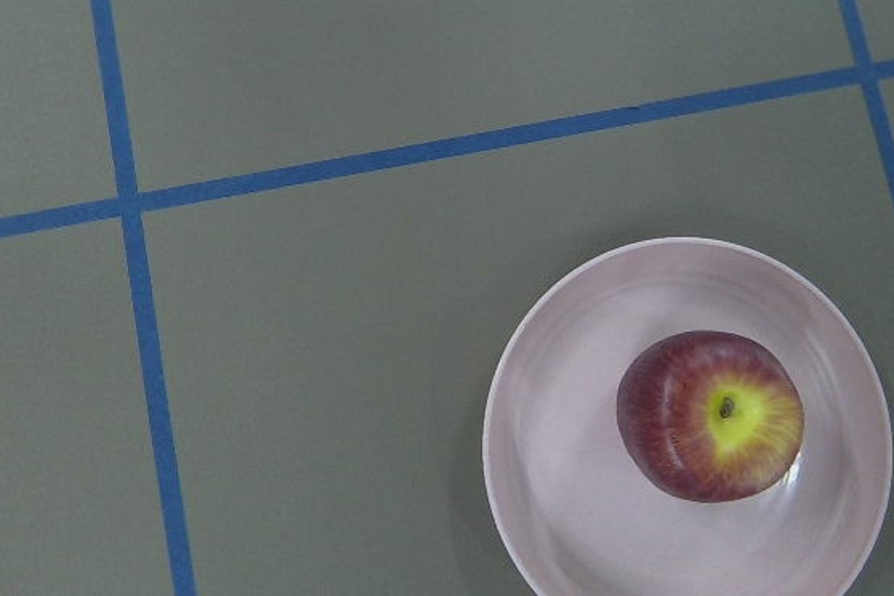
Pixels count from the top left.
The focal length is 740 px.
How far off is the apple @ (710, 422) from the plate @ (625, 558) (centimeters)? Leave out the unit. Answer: 9.7
